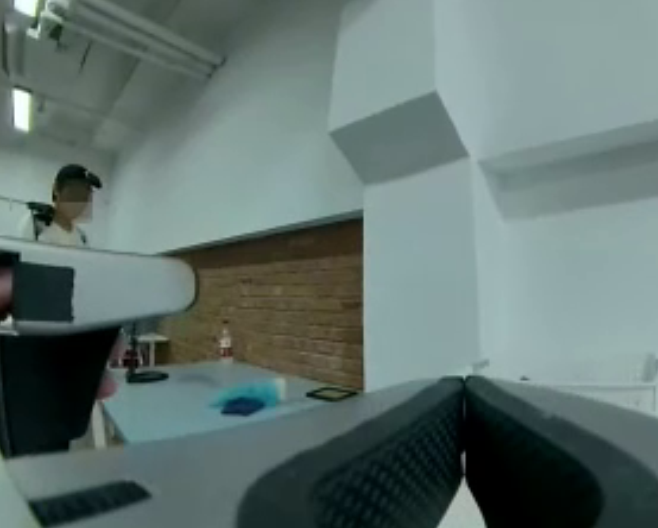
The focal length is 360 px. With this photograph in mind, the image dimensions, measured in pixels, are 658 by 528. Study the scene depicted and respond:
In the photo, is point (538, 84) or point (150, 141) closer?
point (538, 84)

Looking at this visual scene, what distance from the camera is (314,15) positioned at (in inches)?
66.20

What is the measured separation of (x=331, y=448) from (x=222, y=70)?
2.933 meters

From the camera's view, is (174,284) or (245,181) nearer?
(174,284)

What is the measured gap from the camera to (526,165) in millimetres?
863

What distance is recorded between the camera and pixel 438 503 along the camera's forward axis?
0.306 ft

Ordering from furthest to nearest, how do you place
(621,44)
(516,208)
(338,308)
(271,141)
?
(271,141) > (338,308) > (516,208) > (621,44)

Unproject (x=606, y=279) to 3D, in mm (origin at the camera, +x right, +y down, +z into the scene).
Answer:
(672, 61, 715)

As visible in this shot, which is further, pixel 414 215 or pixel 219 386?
pixel 219 386

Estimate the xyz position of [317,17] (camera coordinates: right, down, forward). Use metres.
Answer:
(-0.140, -1.240, 1.660)

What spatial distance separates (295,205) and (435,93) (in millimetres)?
866

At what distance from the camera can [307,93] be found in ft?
5.231

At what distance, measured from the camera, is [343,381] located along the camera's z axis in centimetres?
144.4

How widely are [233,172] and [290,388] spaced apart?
1.194 metres

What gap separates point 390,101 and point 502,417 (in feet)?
3.088

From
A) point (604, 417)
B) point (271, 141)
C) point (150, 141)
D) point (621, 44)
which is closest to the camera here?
point (604, 417)

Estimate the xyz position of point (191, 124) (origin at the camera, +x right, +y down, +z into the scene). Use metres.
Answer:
(-1.113, -1.024, 2.785)

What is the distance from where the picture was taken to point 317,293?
1609mm

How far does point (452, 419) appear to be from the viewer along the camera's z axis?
9.8 cm

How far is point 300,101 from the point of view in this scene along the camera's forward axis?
1.629 m

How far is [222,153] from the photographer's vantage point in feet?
7.259

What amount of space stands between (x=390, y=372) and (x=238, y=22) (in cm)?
270.8

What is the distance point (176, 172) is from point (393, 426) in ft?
10.114
